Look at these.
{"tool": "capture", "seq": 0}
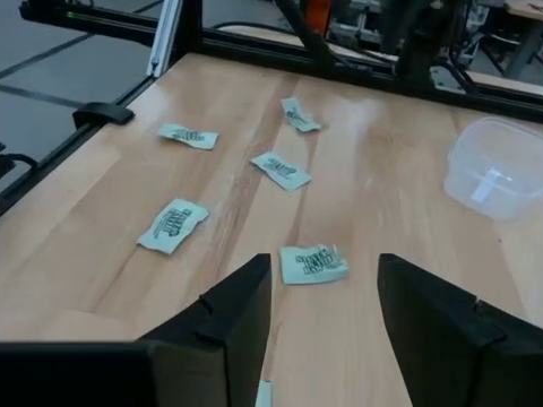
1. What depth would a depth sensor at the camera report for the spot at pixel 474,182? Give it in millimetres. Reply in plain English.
About 347 mm from the camera.
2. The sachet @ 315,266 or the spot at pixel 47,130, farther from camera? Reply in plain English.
It would be the spot at pixel 47,130.
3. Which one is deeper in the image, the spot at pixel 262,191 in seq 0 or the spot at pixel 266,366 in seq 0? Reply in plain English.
The spot at pixel 262,191 in seq 0 is the farther one.
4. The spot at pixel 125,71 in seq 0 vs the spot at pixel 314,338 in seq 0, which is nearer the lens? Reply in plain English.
Pretty sure it's the spot at pixel 314,338 in seq 0.
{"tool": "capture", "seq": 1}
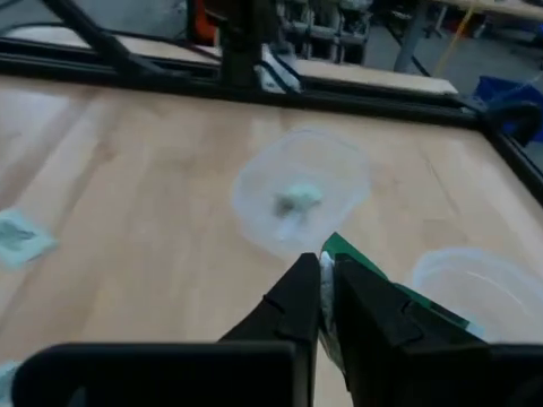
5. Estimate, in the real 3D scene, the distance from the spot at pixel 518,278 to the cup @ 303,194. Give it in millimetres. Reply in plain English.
192 mm
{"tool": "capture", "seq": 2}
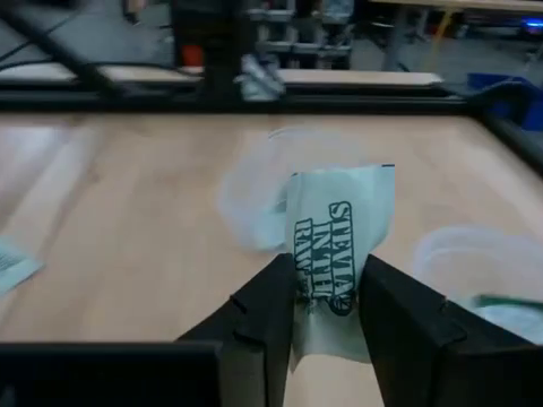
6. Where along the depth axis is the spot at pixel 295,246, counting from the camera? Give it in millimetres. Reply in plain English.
99 mm.
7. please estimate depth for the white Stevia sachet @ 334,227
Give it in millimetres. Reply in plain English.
Depth: 98 mm.
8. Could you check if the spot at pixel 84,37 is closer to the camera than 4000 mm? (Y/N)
Y.
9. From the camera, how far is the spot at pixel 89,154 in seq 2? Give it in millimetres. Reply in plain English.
Around 405 mm.
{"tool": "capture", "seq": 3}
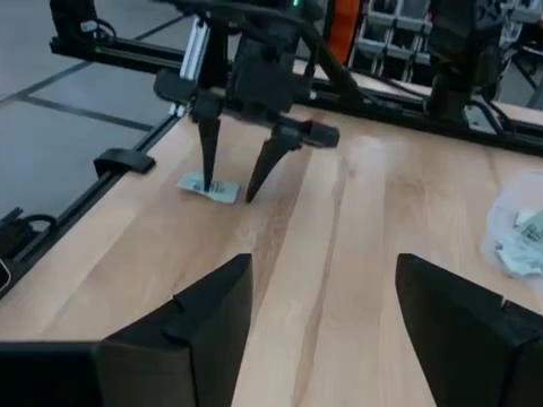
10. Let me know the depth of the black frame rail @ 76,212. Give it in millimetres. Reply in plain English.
The depth is 347 mm.
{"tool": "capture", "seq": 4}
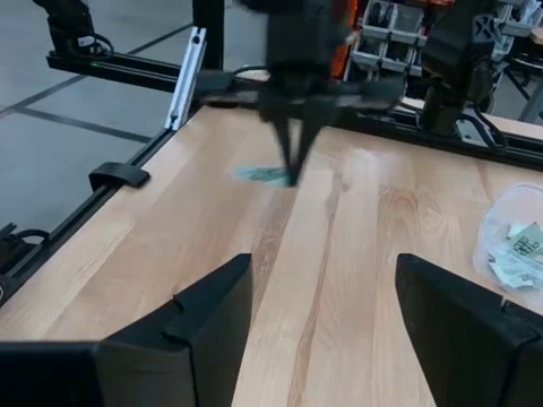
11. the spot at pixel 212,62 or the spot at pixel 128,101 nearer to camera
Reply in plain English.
Pretty sure it's the spot at pixel 212,62.
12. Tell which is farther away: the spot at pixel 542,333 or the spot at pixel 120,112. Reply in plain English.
The spot at pixel 120,112 lies farther out.
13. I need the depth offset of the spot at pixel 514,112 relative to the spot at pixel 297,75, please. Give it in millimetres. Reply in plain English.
The spot at pixel 514,112 is 2481 mm farther back.
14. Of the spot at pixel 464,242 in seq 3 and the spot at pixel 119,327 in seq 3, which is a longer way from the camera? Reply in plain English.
My answer is the spot at pixel 464,242 in seq 3.
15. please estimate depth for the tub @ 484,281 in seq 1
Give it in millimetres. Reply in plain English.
Maybe 266 mm.
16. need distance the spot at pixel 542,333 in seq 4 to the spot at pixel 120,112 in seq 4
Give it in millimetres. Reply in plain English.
Just about 2475 mm.
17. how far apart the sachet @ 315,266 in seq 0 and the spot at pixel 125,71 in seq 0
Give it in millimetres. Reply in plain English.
They're about 2505 mm apart.
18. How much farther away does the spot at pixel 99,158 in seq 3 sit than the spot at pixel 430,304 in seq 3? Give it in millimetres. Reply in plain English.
The spot at pixel 99,158 in seq 3 is 319 mm farther back.
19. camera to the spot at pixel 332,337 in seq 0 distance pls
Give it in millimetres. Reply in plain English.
About 244 mm from the camera.
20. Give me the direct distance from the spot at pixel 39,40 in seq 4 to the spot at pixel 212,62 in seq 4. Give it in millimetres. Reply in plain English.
3284 mm or so.
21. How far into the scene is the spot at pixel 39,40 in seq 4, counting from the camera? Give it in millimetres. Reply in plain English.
About 3057 mm from the camera.
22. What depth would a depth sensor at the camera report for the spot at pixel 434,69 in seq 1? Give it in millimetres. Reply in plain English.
Around 3060 mm.
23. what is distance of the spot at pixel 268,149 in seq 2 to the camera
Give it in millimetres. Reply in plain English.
The spot at pixel 268,149 in seq 2 sits about 426 mm away.
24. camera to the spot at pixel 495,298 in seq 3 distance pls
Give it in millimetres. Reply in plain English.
I'd say 74 mm.
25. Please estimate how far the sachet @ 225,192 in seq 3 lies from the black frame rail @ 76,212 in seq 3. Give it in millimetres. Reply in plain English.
About 140 mm.
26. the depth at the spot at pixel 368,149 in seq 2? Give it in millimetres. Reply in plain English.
Roughly 436 mm from the viewpoint.
